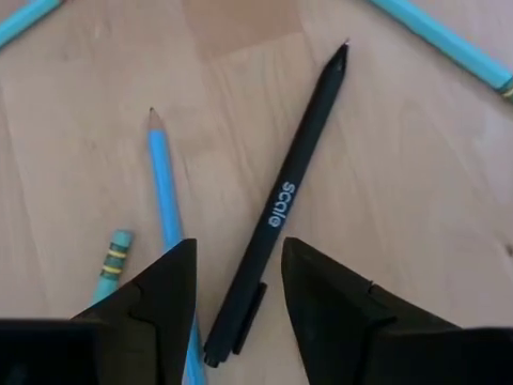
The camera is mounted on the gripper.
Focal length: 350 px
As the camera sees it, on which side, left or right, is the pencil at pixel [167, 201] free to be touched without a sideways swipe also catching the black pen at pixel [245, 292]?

left

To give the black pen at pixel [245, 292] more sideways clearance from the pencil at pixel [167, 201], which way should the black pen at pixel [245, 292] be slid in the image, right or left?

right

